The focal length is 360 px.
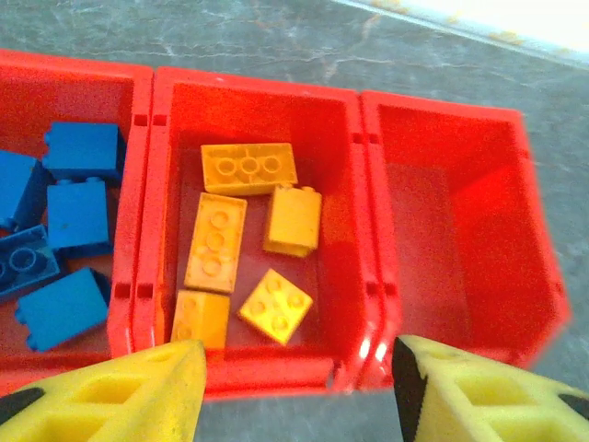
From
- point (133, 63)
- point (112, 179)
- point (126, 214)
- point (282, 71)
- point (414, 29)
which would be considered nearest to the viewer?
point (126, 214)

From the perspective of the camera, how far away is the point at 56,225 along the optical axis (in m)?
0.206

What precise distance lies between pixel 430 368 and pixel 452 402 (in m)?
0.011

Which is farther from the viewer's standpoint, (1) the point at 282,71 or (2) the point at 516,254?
(1) the point at 282,71

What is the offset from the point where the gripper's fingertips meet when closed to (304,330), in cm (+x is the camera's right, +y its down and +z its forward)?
(0.9, 3.9, 15.4)

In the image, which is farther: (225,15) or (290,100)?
(225,15)

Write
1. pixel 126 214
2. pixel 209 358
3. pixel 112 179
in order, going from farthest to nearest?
pixel 112 179 → pixel 209 358 → pixel 126 214

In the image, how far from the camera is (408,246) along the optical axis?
28.6cm

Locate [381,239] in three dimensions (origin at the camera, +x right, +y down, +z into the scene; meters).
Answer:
(0.050, 0.010, 0.196)

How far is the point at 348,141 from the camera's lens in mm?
215

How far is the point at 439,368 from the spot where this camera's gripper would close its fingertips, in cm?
3.7

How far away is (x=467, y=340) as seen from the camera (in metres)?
0.274

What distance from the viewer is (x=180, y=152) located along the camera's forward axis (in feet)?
0.813

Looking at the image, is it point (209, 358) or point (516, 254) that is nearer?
point (209, 358)

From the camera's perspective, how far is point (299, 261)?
0.861ft

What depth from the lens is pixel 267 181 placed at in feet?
0.837

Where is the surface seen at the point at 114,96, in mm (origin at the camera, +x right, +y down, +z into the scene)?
(-101, -72, 206)

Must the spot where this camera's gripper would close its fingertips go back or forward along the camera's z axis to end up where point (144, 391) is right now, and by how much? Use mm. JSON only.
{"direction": "back", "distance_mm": 27}

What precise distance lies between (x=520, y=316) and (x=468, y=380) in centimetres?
20.2

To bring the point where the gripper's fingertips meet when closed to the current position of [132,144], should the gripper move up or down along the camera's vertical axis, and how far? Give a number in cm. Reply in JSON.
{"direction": "up", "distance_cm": 7.4}

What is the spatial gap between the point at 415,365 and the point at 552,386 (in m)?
0.024

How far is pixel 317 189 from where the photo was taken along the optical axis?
268mm

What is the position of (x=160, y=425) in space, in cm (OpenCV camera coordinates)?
(-2.6, 4.1, 7.1)

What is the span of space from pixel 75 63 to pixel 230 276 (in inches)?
5.86

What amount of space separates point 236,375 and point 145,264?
79 millimetres

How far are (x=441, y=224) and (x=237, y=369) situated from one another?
7.89 inches

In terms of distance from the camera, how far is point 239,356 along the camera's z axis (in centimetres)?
20.6
